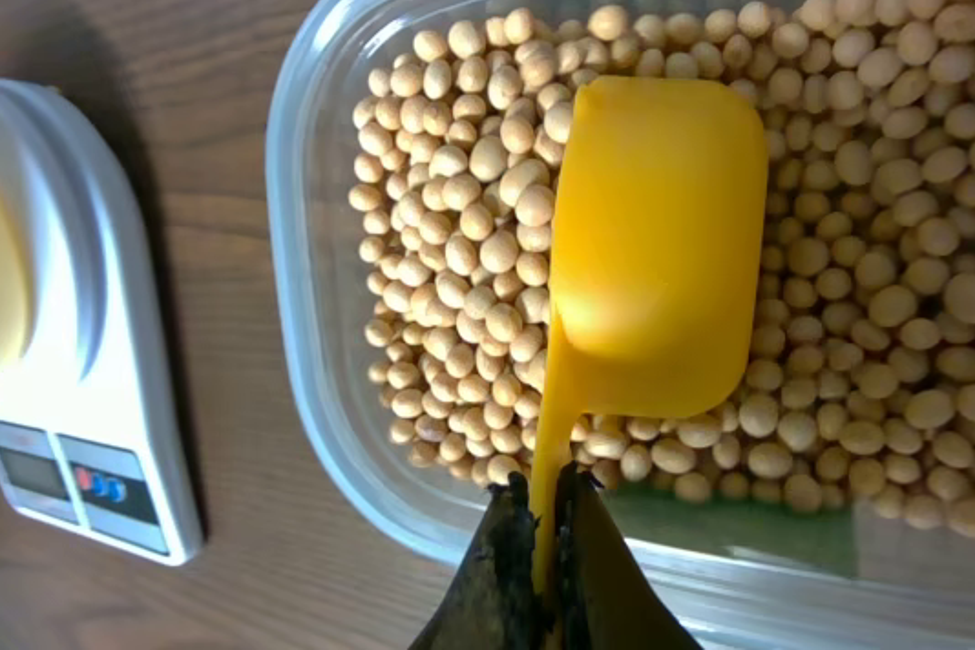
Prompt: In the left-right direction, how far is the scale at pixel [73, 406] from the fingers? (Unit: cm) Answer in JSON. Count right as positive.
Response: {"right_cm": -20.8}

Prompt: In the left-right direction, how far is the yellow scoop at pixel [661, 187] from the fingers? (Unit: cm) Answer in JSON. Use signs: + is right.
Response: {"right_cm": 2.1}

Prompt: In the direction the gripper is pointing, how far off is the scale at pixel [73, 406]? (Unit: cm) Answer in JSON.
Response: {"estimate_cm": 15.5}

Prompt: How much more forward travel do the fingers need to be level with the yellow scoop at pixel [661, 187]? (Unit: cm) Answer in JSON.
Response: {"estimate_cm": 2.1}

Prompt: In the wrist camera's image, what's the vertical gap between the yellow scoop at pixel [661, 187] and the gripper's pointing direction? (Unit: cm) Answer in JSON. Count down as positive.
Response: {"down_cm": -5.1}

